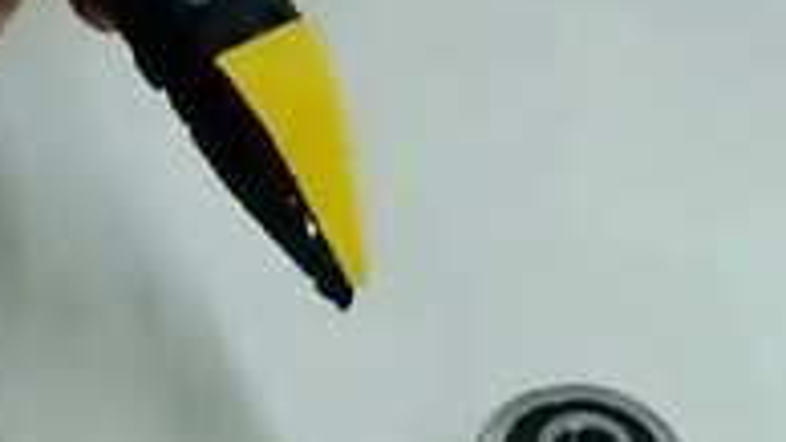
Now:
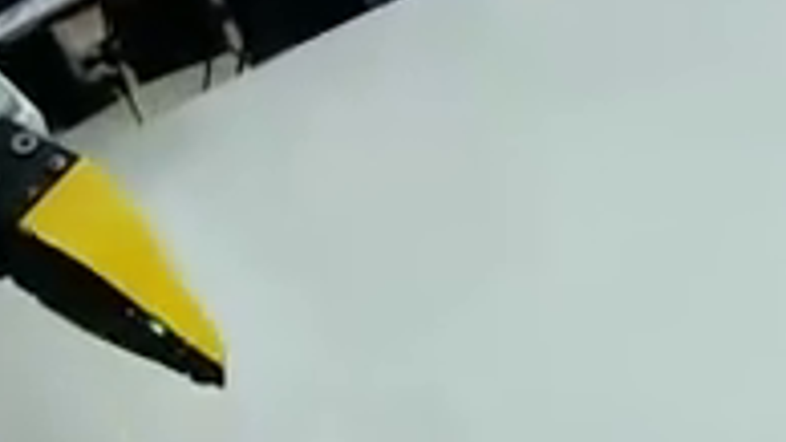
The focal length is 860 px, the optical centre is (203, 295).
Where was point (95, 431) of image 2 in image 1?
[90, 184]
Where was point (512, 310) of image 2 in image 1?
[549, 187]
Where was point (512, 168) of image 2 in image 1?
[578, 64]
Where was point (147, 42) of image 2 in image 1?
out of view
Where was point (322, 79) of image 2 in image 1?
out of view
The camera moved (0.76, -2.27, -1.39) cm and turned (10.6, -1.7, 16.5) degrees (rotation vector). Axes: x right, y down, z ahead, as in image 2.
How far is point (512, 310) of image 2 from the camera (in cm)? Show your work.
Match in image 1: (549, 187)
Lens distortion: too large to triangulate
Depth ≈ 26.9 cm
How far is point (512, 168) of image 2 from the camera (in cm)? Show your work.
Match in image 1: (578, 64)
Lens distortion: too large to triangulate
Depth ≈ 35.0 cm
